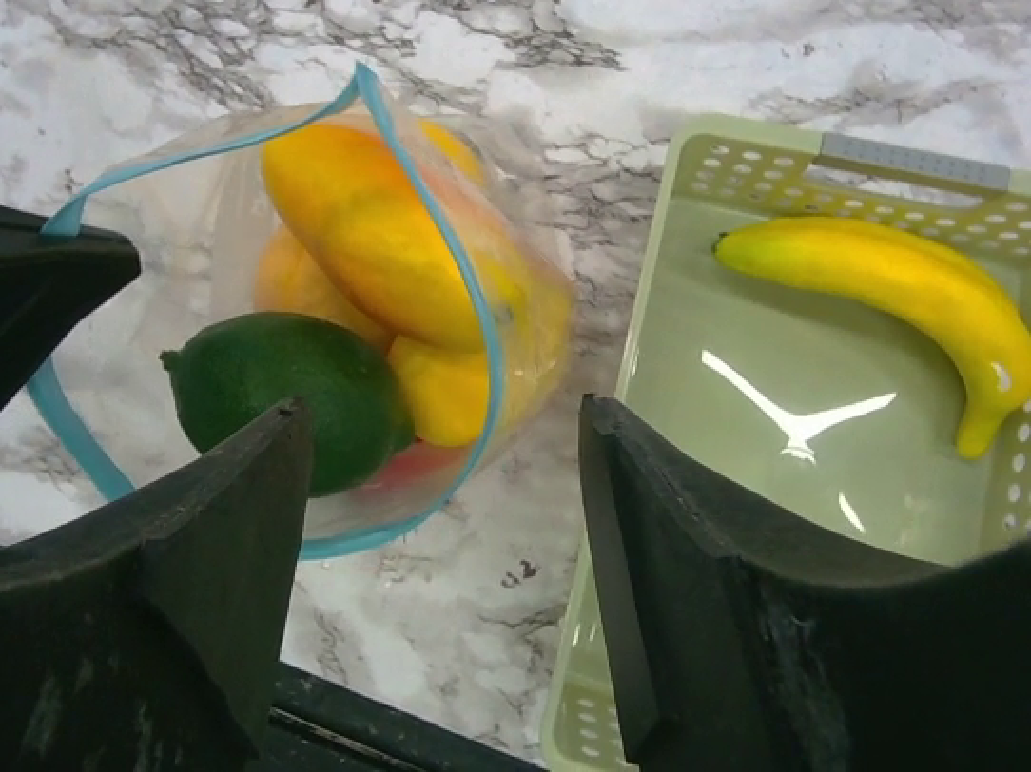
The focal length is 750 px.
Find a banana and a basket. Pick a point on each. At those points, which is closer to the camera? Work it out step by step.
Banana: at (914, 278), depth ≈ 32.9 cm
Basket: at (723, 345), depth ≈ 39.9 cm
Depths: 32.9 < 39.9
Closer: banana
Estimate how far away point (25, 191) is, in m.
0.456
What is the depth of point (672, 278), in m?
0.406
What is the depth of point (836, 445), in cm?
38.7
